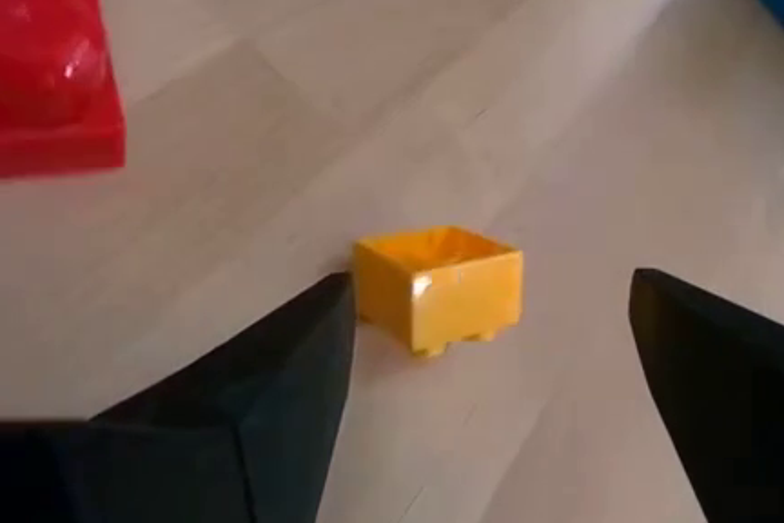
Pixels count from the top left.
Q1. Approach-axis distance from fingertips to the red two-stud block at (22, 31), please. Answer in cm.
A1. 2.7cm

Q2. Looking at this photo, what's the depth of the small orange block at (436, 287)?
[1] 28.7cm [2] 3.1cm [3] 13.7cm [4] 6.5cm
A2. 3

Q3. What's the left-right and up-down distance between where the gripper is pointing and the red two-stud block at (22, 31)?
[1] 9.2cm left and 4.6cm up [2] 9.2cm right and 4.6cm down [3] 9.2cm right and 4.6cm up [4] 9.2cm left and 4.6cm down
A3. 1

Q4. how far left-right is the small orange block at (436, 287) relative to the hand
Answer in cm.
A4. 0.8cm left

